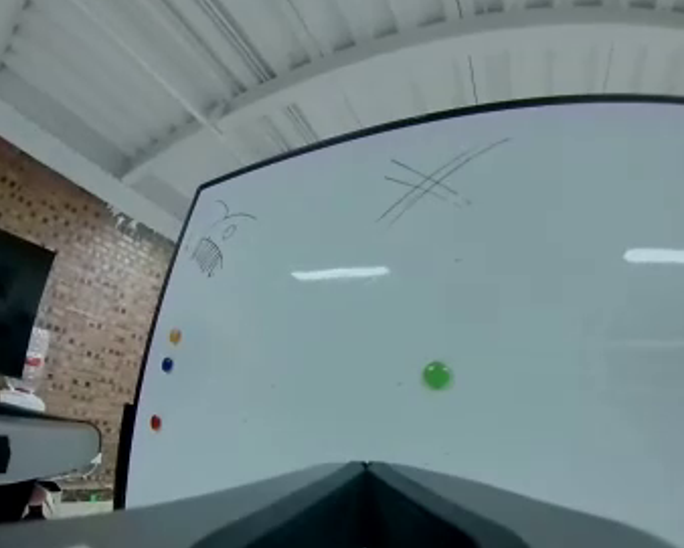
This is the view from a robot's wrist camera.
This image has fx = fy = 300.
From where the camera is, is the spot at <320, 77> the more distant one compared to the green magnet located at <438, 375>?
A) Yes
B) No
A
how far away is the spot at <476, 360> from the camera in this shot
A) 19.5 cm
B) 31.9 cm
B
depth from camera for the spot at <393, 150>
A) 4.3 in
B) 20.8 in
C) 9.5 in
B
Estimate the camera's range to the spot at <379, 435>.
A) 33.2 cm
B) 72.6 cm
A
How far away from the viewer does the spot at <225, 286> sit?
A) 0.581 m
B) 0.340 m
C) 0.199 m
A
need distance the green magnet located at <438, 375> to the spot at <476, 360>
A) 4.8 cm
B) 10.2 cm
A
